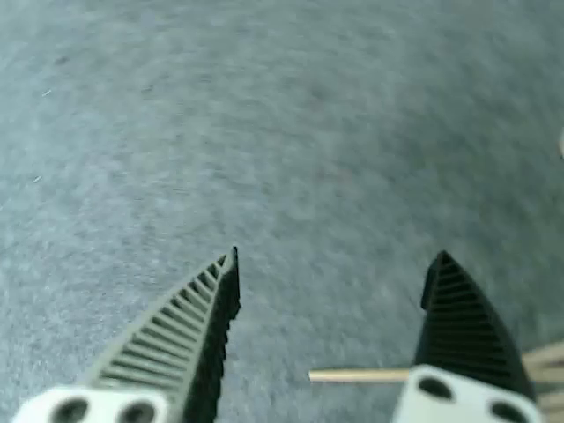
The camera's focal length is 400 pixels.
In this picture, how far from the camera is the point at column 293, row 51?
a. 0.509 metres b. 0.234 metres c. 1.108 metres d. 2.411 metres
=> b
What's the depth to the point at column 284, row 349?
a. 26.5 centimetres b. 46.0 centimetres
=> a
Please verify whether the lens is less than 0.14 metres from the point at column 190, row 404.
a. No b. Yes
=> b
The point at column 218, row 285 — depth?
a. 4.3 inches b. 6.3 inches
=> a
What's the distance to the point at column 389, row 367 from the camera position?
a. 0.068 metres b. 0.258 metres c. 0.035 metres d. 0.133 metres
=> b
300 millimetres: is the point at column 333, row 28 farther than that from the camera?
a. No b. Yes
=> a
